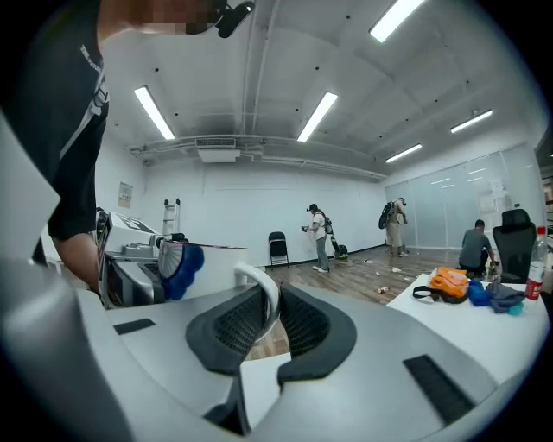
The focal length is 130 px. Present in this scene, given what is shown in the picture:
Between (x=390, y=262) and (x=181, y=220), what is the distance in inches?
220.65

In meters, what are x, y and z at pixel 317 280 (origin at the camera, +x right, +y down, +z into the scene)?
(0.867, 1.214, 2.348)

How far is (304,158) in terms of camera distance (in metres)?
3.704

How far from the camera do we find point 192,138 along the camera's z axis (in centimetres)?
272.0

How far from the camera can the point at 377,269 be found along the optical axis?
7.694 feet

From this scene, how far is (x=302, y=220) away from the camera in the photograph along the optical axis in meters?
3.825

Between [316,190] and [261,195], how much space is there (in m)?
1.784

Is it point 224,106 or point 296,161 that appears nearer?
point 224,106

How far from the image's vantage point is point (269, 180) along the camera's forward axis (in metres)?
3.759

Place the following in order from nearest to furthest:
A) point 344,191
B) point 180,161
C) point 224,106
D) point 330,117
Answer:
point 224,106 < point 330,117 < point 180,161 < point 344,191

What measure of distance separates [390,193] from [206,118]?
6678 mm

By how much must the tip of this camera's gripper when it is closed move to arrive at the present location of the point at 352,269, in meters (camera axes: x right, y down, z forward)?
(1.830, 1.120, 2.539)

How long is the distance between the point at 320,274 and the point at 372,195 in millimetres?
4085

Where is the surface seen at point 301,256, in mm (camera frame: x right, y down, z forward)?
(813, 1104, 3690)

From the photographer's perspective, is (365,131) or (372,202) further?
(372,202)

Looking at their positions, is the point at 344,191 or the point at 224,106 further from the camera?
the point at 344,191

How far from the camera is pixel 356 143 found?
387.7 centimetres

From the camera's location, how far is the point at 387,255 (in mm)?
3112

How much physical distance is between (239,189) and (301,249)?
2457 millimetres

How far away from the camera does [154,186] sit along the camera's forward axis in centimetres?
300.0

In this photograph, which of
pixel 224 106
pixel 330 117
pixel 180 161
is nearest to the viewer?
pixel 224 106

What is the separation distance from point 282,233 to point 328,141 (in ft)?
11.372

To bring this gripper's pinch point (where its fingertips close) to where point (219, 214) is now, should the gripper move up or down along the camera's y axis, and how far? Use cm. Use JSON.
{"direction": "up", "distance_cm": 17.8}

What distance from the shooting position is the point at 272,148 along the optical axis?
352.1cm

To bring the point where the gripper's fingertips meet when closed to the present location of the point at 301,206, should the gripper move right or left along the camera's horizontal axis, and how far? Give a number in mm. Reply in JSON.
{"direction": "right", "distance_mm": 843}

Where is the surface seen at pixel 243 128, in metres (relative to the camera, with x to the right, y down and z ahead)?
(-0.703, -2.136, 2.661)

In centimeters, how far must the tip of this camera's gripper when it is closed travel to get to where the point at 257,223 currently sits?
349.0
